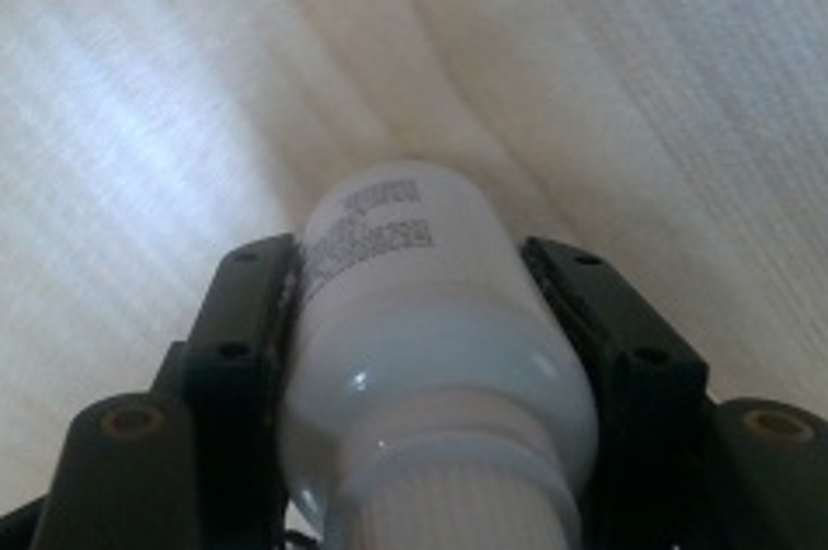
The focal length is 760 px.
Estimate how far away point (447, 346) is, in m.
0.071
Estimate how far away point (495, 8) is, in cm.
11.1
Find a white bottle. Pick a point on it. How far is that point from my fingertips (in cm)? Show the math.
Where the fingertips would meet: pixel (392, 311), depth ≈ 11.2 cm
White bottle: pixel (440, 402), depth ≈ 6.9 cm
Forward = object depth - fingertip depth = 6.9 - 11.2 = -4.3 cm
Right of the fingertips ≈ 0.1 cm
Down from the fingertips ≈ 0.6 cm
Distance = √(forward² + right² + down²) = √((-4.3)² + 0.1² + 0.6²) = 4.3 cm
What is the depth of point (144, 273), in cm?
12.8
